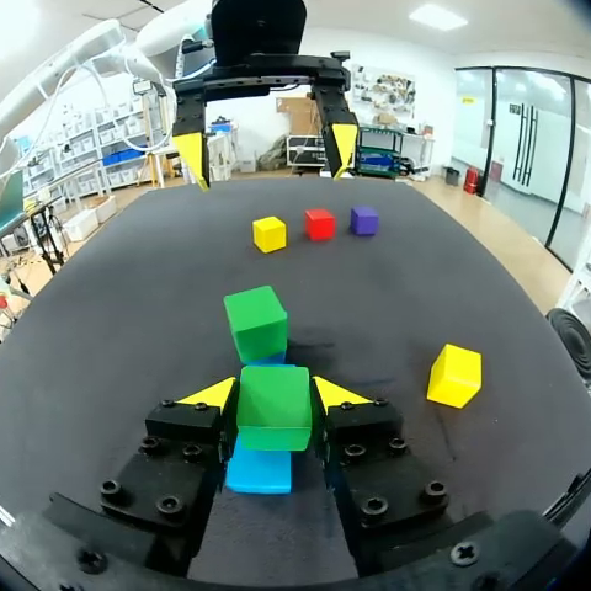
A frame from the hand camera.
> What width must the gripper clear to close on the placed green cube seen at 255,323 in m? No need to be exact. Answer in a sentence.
The true width of the placed green cube seen at 255,323 is 0.03 m.
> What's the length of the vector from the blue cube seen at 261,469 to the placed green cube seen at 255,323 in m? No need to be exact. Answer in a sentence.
The estimated distance from the placed green cube seen at 255,323 to the blue cube seen at 261,469 is 0.08 m.
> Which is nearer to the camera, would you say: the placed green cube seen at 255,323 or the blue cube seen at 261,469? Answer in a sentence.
Comparing the placed green cube seen at 255,323 with the blue cube seen at 261,469, the nearer to the camera is the blue cube.
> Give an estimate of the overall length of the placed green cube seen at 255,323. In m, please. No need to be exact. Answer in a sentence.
Physically, the placed green cube seen at 255,323 is about 0.04 m in length.
